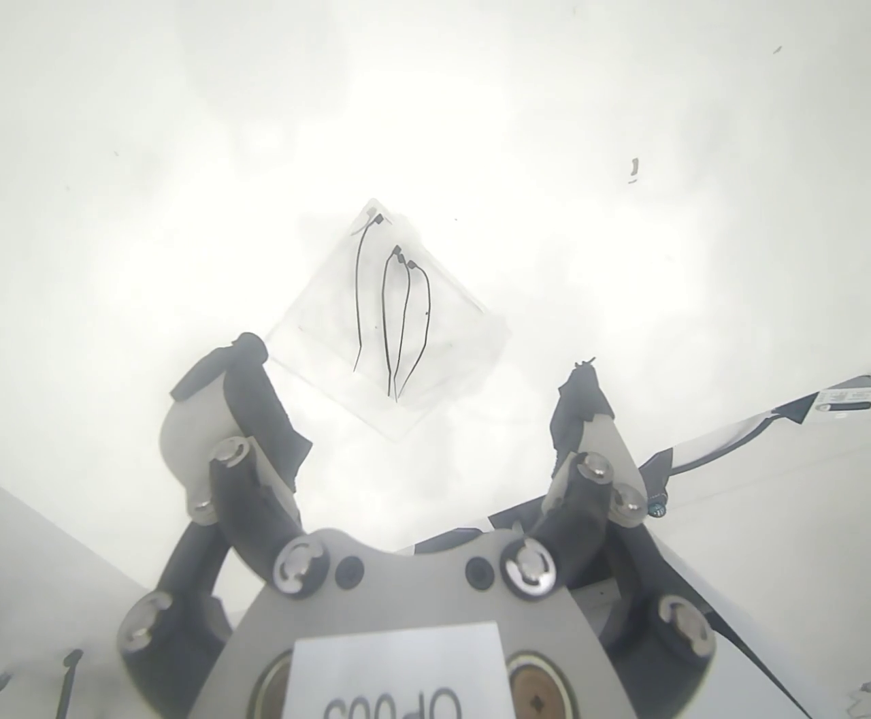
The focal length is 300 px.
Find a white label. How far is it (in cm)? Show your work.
Position in the image: (439, 673)
Endpoints: (291, 670), (505, 670)
Span in the image = 505 - 291 = 214 px
Real span ≈ 3.4 cm
Distance from the camera = focal length · real span / span in the image = 300 · 3.4 / 214 = 4.8 cm
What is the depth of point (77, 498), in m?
0.237
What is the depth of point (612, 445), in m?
0.091
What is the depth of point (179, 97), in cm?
14.7
